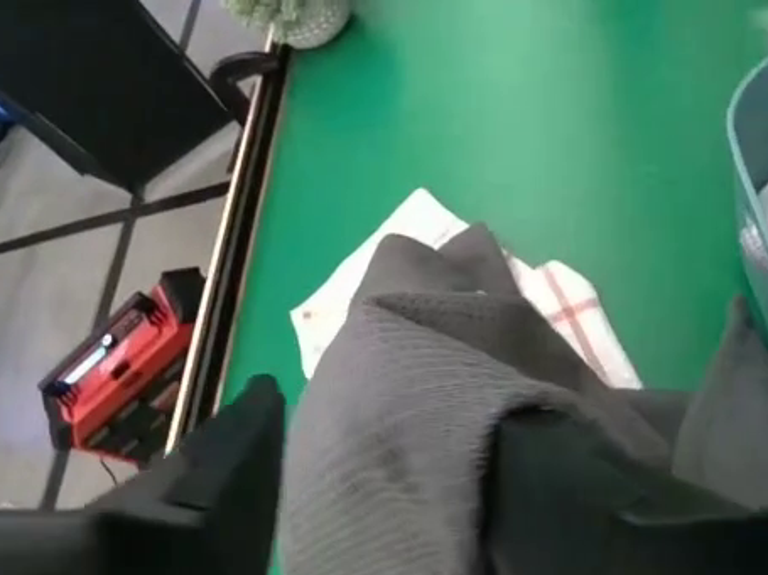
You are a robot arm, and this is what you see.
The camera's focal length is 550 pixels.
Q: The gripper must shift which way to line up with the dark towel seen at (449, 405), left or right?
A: To line up with the dark towel seen at (449, 405), the gripper must shift right.
